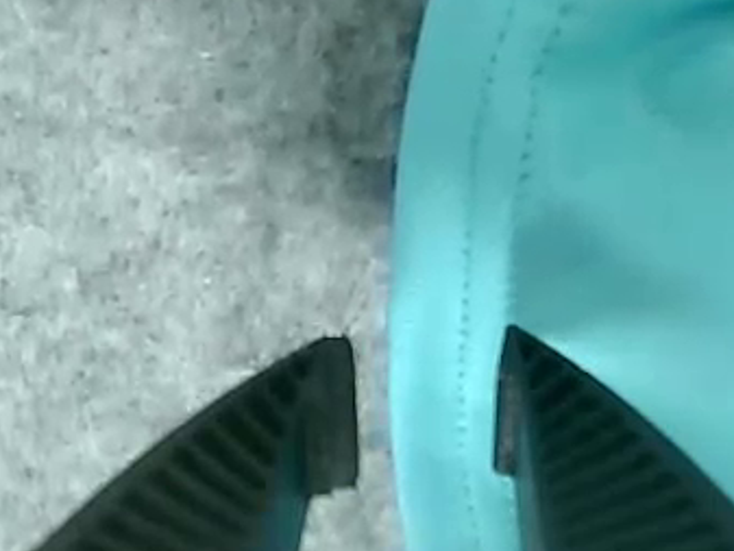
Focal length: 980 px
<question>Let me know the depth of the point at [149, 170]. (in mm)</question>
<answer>139 mm</answer>
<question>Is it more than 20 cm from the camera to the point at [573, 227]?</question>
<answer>no</answer>
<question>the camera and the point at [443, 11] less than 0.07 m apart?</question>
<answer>no</answer>
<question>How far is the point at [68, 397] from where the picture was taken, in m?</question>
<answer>0.155 m</answer>
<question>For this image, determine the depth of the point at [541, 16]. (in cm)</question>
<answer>11.6 cm</answer>
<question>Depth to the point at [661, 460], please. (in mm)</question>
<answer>104 mm</answer>
